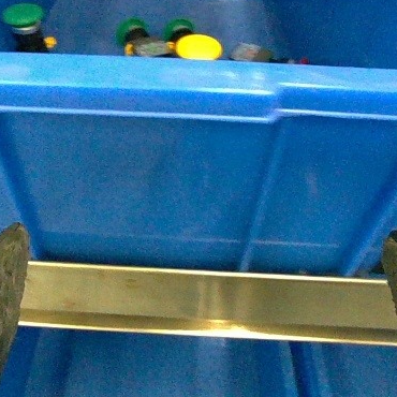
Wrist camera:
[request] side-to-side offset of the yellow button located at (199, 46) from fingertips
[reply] Right: 1.3 in.
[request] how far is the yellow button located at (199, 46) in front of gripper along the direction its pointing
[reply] Roughly 14.2 in.
